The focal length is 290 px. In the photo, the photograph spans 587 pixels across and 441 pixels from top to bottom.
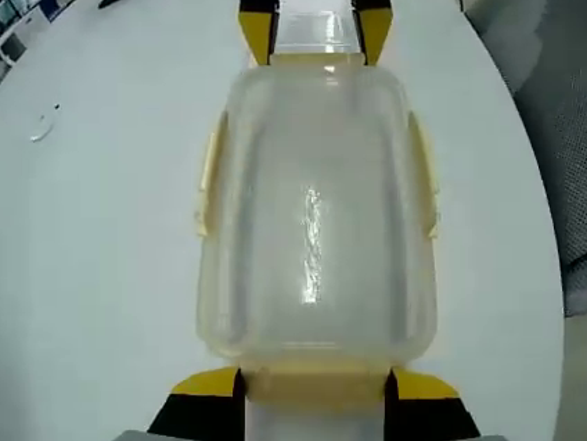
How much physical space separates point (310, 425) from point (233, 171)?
155 mm

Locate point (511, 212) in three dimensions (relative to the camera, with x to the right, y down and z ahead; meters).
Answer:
(0.171, -0.008, 0.185)

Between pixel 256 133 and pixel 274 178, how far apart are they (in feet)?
0.106

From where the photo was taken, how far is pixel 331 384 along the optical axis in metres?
0.103

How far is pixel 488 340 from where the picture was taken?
0.153m

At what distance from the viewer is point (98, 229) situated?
8.31 inches

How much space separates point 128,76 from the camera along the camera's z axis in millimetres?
291

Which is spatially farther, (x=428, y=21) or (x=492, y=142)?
(x=428, y=21)

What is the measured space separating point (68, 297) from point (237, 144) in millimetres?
197

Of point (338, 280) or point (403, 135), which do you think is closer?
point (338, 280)

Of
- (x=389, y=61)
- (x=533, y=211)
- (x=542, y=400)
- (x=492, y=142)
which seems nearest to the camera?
(x=542, y=400)

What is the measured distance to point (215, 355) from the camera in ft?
0.549

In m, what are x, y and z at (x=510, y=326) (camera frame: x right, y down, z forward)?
(0.150, 0.073, 0.154)

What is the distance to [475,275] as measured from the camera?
0.560 feet

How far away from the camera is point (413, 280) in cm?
13.0

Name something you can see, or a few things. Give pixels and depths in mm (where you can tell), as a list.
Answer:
- container [314, 225]: 143 mm
- yellow side latches [211, 178]
- white table [60, 240]

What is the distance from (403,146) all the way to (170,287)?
0.574 feet

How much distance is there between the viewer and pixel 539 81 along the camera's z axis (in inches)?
9.01
